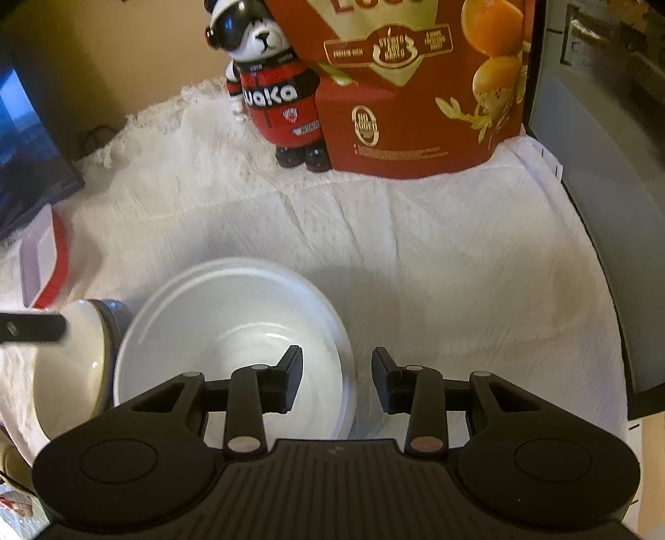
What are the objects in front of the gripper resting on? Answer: They are resting on a surface covered with a plain white cloth.
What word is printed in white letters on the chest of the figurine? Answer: Wako
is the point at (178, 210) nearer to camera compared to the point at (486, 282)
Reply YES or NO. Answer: NO.
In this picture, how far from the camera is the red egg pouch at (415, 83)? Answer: About 8.7 in.
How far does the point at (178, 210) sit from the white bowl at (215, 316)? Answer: About 10.5 in.
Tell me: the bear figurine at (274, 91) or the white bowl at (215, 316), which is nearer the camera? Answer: The white bowl.
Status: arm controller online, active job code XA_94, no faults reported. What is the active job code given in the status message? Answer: The job code is XA_94.
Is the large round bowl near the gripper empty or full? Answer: The large bowl looks empty.
